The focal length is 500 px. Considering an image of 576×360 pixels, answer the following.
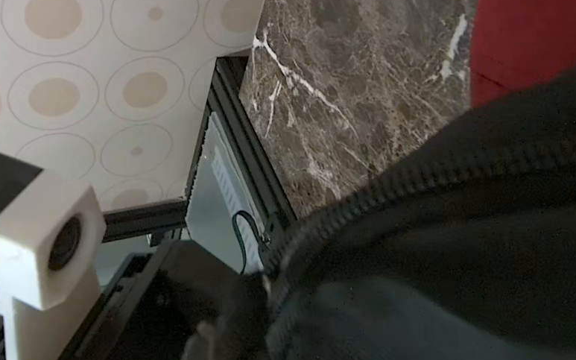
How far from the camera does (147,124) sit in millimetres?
668

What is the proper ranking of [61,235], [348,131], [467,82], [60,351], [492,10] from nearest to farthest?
1. [61,235]
2. [60,351]
3. [492,10]
4. [467,82]
5. [348,131]

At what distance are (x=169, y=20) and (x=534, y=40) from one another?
42.8 cm

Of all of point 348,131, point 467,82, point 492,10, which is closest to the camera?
point 492,10

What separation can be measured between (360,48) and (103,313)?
0.846ft

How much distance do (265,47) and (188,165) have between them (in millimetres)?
303

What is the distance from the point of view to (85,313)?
22.1 cm

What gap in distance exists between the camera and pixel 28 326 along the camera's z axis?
0.591ft

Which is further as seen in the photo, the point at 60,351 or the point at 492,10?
the point at 492,10

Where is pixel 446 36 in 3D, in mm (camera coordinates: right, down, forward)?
(96, -84, 313)

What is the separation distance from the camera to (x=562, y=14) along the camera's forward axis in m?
0.213

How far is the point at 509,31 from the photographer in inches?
9.15

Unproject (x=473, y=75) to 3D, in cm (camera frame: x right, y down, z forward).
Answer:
(9.0, -5.0, 25.6)

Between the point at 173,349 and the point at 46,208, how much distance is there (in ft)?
0.336

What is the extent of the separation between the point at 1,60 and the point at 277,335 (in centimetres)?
51.8

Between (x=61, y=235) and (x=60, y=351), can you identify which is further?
(x=60, y=351)

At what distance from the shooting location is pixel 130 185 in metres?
0.748

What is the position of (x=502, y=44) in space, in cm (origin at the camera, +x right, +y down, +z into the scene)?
(9.7, -6.0, 23.8)

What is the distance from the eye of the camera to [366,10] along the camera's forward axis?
372 millimetres

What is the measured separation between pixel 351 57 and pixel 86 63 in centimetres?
32.7

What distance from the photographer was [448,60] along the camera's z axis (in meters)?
0.316

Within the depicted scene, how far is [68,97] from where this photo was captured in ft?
1.890

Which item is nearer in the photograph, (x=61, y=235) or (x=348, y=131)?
(x=61, y=235)
